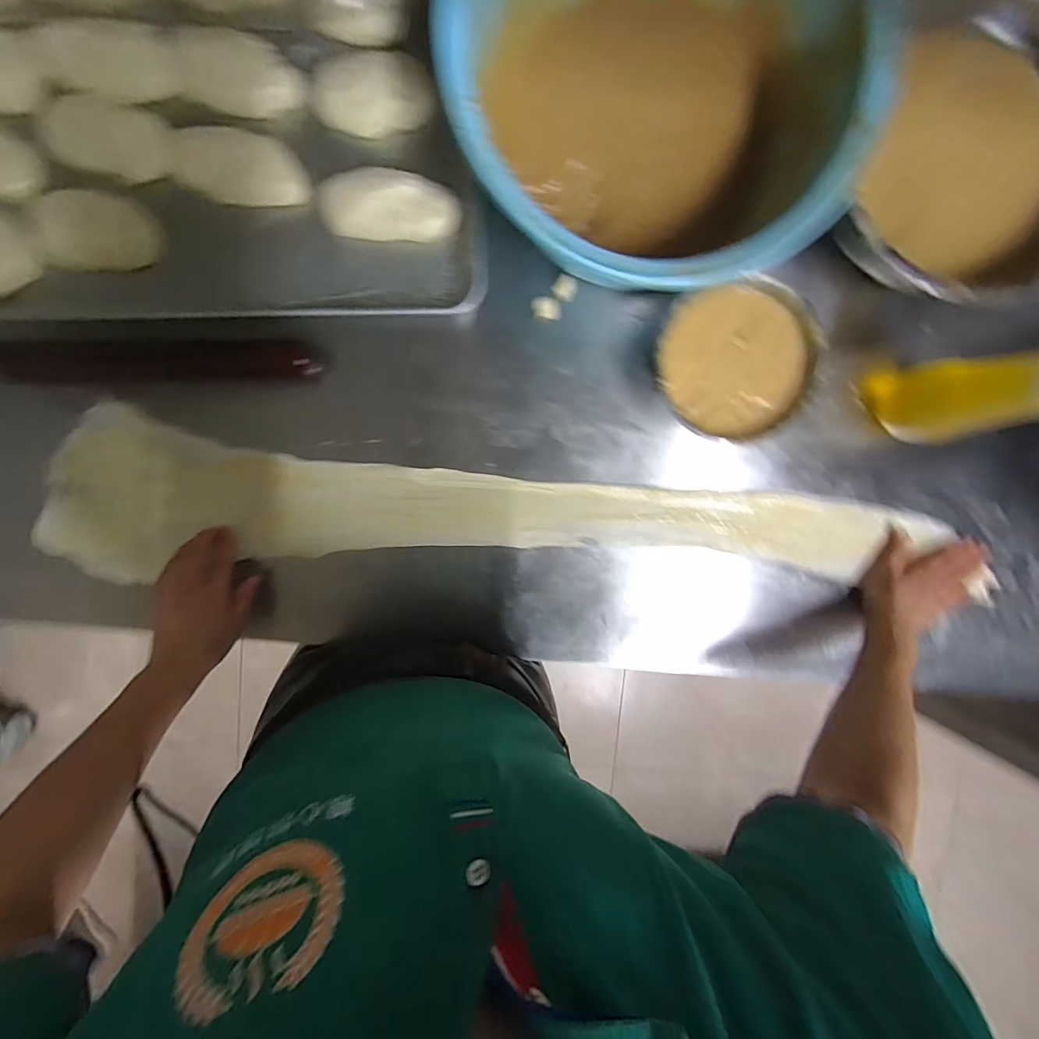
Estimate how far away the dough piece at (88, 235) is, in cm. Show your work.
Opposite edges: (35, 232), (163, 232)
Physical size ≈ 13.3 cm
Size in the image = 163 - 35 = 128 px
Focal length ≈ 440 px
Depth = focal length · physical size / size in the image = 440 · 13.3 / 128 = 45.7 cm
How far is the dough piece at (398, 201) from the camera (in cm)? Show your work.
Opposite edges: (319, 204), (461, 207)
Physical size ≈ 15.1 cm
Size in the image = √((461 - 319)² + (207 - 204)²) = 142 px
Depth = focal length · physical size / size in the image = 440 · 15.1 / 142 = 46.8 cm
